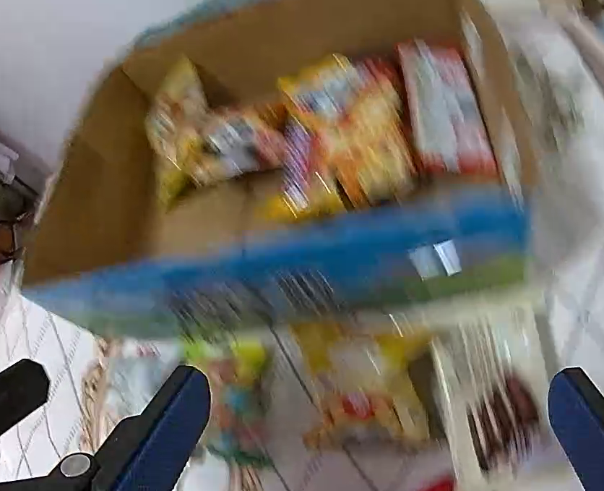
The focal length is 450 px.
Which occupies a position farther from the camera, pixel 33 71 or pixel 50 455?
pixel 33 71

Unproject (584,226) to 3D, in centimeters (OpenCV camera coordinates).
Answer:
(17.5, -1.2, 24.1)

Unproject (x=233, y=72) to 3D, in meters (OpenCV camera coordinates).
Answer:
(-0.067, -0.157, 0.390)

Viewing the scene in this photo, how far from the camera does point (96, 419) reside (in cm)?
34.6

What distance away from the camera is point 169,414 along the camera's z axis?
0.305 ft

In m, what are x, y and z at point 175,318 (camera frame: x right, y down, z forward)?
(-0.084, 0.047, 0.286)

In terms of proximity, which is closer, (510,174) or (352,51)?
(510,174)

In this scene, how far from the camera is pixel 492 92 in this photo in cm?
26.6

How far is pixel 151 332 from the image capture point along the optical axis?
1.043ft

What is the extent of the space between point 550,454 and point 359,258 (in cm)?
15.5

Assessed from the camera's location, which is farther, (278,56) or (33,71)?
(33,71)

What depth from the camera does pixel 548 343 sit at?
22.6cm

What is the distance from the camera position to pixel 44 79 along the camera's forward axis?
1368 mm

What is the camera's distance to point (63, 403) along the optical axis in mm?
374

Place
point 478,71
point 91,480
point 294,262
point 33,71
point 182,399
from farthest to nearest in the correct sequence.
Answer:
point 33,71 > point 478,71 > point 294,262 > point 182,399 > point 91,480

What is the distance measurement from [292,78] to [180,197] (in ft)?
0.48

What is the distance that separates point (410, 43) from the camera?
13.71 inches

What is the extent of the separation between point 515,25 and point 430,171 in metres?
0.22

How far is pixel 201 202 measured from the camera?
0.37 meters

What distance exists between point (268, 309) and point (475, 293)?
0.399ft

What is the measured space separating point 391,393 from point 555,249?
133 millimetres

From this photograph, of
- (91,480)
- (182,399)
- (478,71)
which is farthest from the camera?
(478,71)

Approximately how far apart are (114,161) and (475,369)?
328 mm
